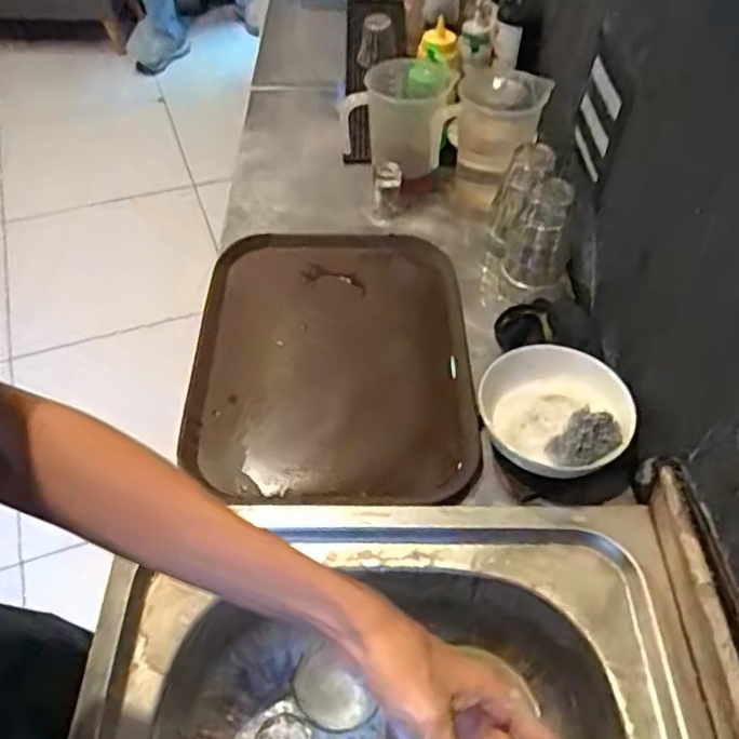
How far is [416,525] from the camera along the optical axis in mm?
619

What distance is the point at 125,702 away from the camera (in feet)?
1.72

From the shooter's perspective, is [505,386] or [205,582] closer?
[205,582]

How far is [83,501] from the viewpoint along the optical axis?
1.294 ft

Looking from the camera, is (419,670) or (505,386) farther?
(505,386)

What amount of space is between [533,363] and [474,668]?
0.37 m

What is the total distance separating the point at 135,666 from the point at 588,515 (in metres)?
0.41

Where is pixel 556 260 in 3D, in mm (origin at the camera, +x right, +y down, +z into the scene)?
(222, -129, 797)

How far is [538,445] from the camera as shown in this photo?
66.8 cm

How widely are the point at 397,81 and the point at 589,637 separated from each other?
728 millimetres

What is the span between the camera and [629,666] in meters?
0.55

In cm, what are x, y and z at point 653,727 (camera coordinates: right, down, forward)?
(21.7, 27.4, 51.5)

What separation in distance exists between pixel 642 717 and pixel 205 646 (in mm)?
382

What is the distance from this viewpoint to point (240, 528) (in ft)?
1.31

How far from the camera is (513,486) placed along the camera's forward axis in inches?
26.27

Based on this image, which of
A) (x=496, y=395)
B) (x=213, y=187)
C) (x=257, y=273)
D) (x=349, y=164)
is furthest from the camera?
(x=213, y=187)

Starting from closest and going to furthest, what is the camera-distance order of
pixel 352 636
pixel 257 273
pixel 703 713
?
pixel 352 636, pixel 703 713, pixel 257 273

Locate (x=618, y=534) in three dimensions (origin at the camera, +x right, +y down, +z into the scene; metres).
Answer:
(0.224, 0.148, 0.603)

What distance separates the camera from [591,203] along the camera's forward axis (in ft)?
2.67

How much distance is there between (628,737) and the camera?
1.691 feet

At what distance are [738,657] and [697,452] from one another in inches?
6.09

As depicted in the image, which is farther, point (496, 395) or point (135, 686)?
point (496, 395)

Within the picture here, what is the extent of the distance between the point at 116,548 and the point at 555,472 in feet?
1.30
